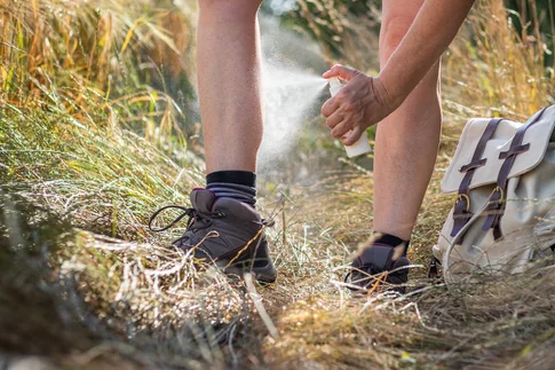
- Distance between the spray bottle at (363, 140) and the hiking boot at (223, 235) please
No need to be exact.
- It comes to 0.3 meters.
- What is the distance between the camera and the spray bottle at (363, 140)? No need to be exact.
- I'd say 1.9 meters.
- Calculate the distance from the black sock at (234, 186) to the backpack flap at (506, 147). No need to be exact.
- Around 0.5 meters.
